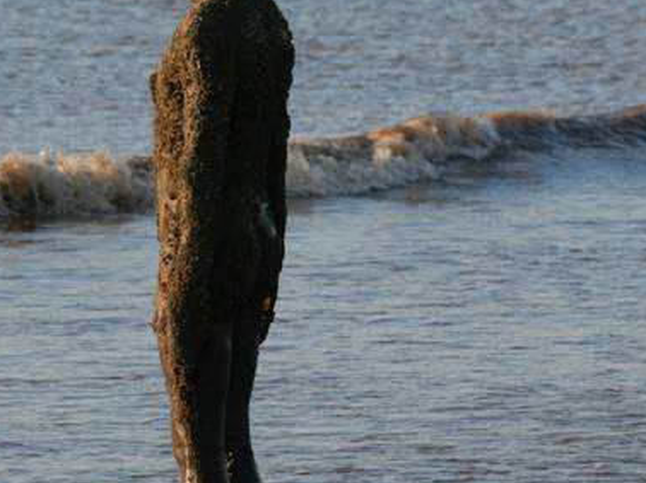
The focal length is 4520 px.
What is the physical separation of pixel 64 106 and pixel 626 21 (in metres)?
23.4

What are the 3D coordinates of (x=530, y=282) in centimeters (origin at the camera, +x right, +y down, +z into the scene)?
(115, 23, 2501)

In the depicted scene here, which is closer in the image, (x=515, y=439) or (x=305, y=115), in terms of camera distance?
(x=515, y=439)

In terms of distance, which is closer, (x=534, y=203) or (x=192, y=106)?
(x=192, y=106)

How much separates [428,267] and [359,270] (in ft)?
1.38

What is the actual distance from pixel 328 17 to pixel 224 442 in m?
56.5

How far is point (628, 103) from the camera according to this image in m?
47.9

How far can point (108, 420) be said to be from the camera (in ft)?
61.2

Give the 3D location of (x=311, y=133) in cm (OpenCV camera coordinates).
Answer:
(-10, -100, 4202)

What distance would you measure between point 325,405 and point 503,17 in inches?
2028

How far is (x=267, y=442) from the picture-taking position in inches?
704

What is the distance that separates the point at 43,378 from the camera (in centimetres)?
2017

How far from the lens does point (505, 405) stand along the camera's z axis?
19.1m

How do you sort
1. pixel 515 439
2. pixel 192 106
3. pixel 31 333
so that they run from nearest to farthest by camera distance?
1. pixel 192 106
2. pixel 515 439
3. pixel 31 333

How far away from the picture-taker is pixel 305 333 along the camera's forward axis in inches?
871

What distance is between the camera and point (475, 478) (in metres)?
16.8

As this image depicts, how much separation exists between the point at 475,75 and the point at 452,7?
20.9m

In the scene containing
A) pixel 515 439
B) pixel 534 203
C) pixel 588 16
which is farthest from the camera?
pixel 588 16

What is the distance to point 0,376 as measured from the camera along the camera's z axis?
20220 mm

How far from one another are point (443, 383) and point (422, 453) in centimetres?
245

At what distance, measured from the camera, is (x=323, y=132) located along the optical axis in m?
42.5

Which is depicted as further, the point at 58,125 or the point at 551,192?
the point at 58,125

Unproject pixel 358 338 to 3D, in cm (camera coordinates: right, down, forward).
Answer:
(17, 47, 2193)
